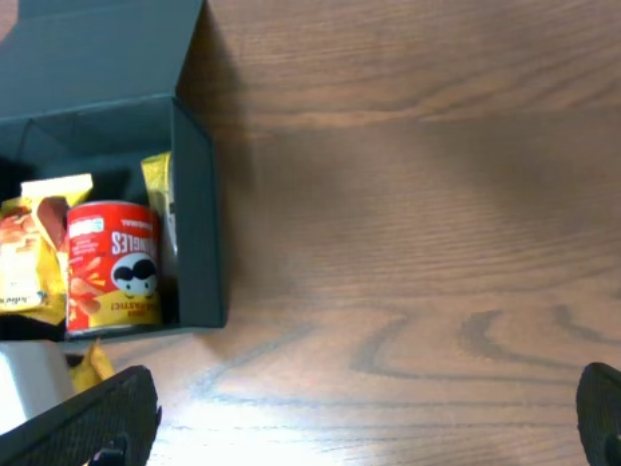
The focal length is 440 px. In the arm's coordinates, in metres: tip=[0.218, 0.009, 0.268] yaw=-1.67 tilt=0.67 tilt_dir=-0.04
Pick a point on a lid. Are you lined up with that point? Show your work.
Lid: at (89, 52)
Spot straight below the gripper: (376, 359)
Gap right in the image ≈ -0.254 m
Gap up in the image ≈ 0.264 m
Image right, in the arm's axes = (cos(yaw), sin(yaw)) = (cos(-1.67), sin(-1.67)) = (-0.099, -0.995)
Image up, in the arm's axes = (-sin(yaw), cos(yaw)) = (0.995, -0.099)
Move = gap right × image right + gap up × image up = -0.254 × (-0.099, -0.995) + 0.264 × (0.995, -0.099) = (0.288, 0.227) m
Goal = tip + move = (0.218, 0.009) + (0.288, 0.227) = (0.506, 0.236) m
Length of the move = √(0.288² + 0.227²) = 0.367 m
Lined up (within 0.02 m)? 0.367 ≥ 0.02, so no
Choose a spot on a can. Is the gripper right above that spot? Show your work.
Can: at (113, 226)
Spot straight below the gripper: (376, 359)
Gap right in the image ≈ -0.200 m
Gap up in the image ≈ 0.099 m
Image right, in the arm's axes = (cos(yaw), sin(yaw)) = (cos(-1.67), sin(-1.67)) = (-0.099, -0.995)
Image up, in the arm's axes = (-sin(yaw), cos(yaw)) = (0.995, -0.099)
Move = gap right × image right + gap up × image up = -0.200 × (-0.099, -0.995) + 0.099 × (0.995, -0.099) = (0.118, 0.189) m
Goal = tip + move = (0.218, 0.009) + (0.118, 0.189) = (0.336, 0.198) m
Length of the move = √(0.118² + 0.189²) = 0.223 m
Lined up (within 0.02 m)? 0.223 ≥ 0.02, so no
